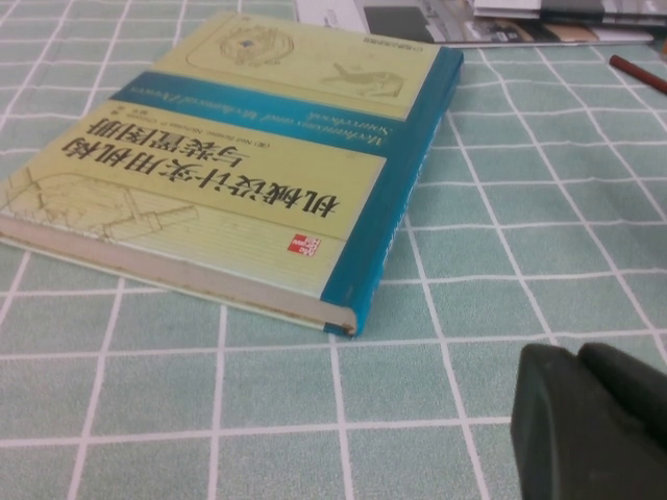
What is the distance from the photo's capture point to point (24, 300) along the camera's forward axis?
292mm

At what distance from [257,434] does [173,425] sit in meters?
0.033

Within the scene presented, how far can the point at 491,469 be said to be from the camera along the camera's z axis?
0.773ft

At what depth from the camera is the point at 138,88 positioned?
39.9cm

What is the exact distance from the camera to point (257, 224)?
304mm

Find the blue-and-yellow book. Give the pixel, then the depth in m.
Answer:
(240,157), 0.345 m

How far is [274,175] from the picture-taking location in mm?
334

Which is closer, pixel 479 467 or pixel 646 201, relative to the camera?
pixel 479 467

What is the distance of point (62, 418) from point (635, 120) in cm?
39.8

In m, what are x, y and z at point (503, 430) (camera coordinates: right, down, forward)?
(0.069, 0.068, 0.248)

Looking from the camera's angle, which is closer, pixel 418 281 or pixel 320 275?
pixel 320 275

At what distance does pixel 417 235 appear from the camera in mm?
336

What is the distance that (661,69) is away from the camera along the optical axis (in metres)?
0.498

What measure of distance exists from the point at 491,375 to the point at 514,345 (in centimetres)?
2.2

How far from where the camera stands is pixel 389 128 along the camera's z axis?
375 millimetres

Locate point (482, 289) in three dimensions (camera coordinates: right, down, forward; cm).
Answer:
(7.5, 1.5, 30.7)

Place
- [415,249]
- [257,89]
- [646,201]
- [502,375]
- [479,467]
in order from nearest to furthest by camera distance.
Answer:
1. [479,467]
2. [502,375]
3. [415,249]
4. [646,201]
5. [257,89]

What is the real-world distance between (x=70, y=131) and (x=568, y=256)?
0.919ft
